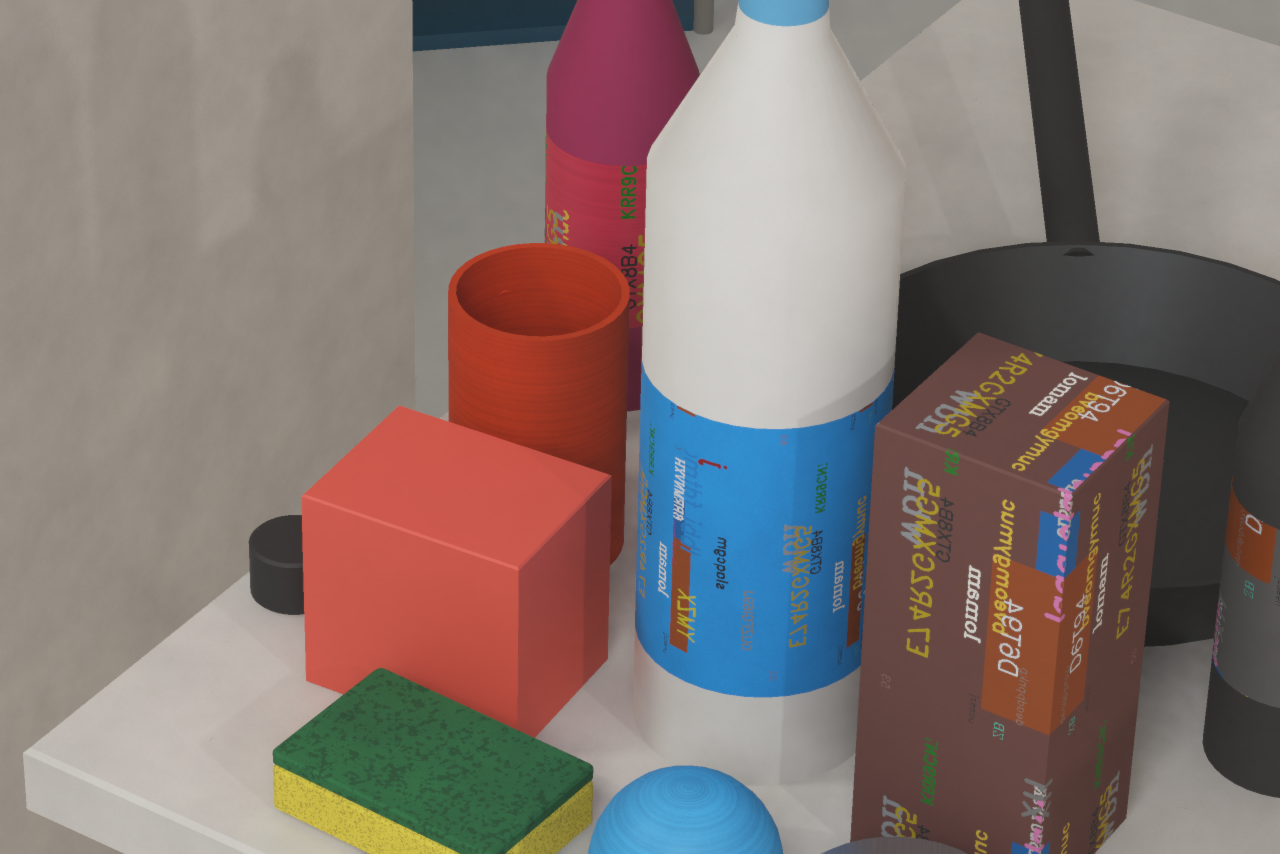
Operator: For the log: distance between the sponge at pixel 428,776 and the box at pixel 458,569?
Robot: 0.08 metres.
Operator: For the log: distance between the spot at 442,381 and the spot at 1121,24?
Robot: 1.29 metres.
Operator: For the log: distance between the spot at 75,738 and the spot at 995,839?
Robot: 0.34 metres.
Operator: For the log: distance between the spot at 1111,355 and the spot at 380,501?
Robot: 0.37 metres.
